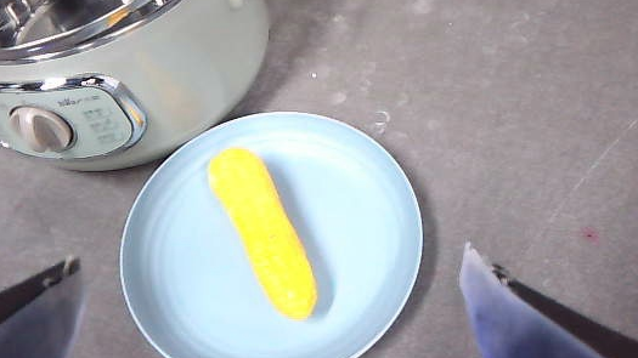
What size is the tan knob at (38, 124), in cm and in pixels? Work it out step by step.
Real size ≈ 3.9 cm
Edges: (21, 107), (64, 150)
Size in the image = sqrt((64 - 21)^2 + (150 - 107)^2) = 61 px
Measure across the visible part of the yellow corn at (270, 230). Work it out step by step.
Real size ≈ 3.3 cm
Edges: (243, 245), (289, 221)
Size in the image = sqrt((289 - 243)^2 + (245 - 221)^2) = 52 px
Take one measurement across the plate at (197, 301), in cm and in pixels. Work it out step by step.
Real size ≈ 19.7 cm
Edges: (122, 250), (421, 250)
Size in the image = 421 - 122 = 299 px
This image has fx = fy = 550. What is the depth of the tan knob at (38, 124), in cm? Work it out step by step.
Distance from the camera = focal length * real size / size in the image = 550 * 3.9 / 61 = 35.2 cm
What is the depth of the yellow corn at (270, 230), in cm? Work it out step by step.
Distance from the camera = focal length * real size / size in the image = 550 * 3.3 / 52 = 34.9 cm
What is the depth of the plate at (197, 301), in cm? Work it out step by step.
Distance from the camera = focal length * real size / size in the image = 550 * 19.7 / 299 = 36.2 cm
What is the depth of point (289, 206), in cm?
39.1
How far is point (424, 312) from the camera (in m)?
0.338
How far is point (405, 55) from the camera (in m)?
0.463
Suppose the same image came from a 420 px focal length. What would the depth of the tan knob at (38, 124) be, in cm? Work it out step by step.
Distance from the camera = focal length * real size / size in the image = 420 * 3.9 / 61 = 26.9 cm
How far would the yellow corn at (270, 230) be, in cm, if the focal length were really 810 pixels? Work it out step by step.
Distance from the camera = focal length * real size / size in the image = 810 * 3.3 / 52 = 51.4 cm
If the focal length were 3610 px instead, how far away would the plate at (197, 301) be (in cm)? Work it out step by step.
Distance from the camera = focal length * real size / size in the image = 3610 * 19.7 / 299 = 237.8 cm
